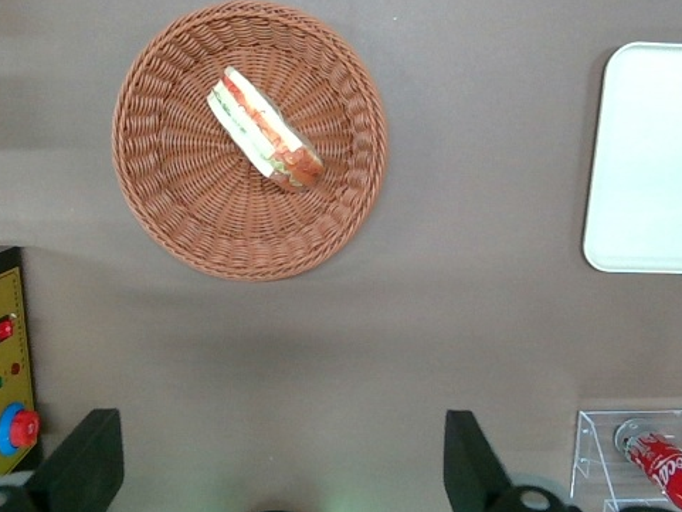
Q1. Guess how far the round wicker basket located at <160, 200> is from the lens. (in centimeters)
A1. The round wicker basket located at <160, 200> has a depth from the camera of 61.9 centimeters.

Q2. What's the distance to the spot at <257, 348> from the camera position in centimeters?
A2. Measured from the camera, the spot at <257, 348> is 68.6 centimeters away.

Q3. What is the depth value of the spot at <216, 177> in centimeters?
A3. Looking through the camera, the spot at <216, 177> is about 62.9 centimeters away.

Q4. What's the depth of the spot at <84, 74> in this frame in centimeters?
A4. The depth of the spot at <84, 74> is 60.8 centimeters.

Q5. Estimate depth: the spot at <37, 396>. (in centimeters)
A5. The spot at <37, 396> lies at roughly 69.1 centimeters from the camera.

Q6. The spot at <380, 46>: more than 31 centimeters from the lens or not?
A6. Yep.

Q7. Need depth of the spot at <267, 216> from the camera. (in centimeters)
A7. The depth of the spot at <267, 216> is 63.8 centimeters.

